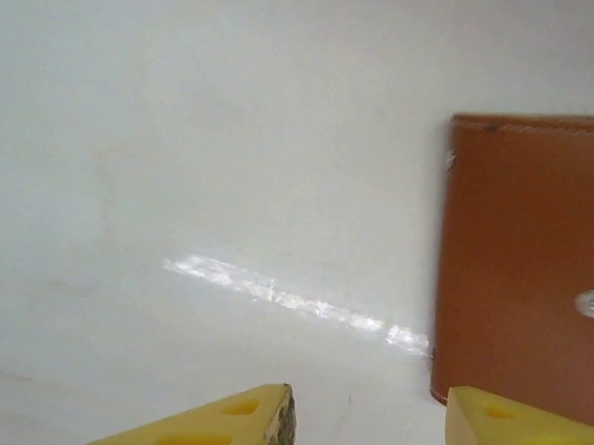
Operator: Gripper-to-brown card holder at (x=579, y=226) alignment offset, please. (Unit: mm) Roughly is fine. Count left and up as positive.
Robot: -67, 8
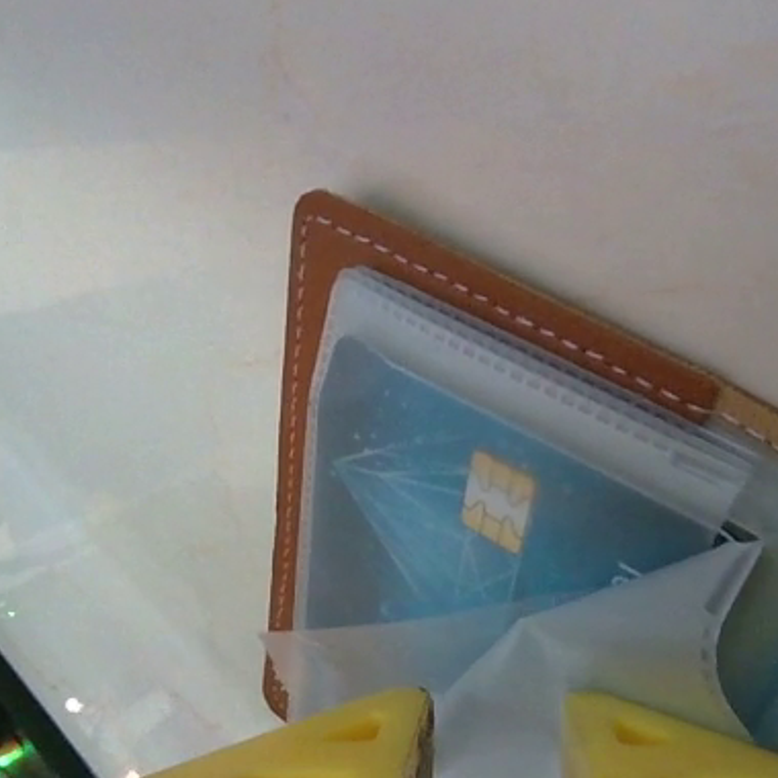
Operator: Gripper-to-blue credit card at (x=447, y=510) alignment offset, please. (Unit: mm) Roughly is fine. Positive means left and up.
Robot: 7, 17
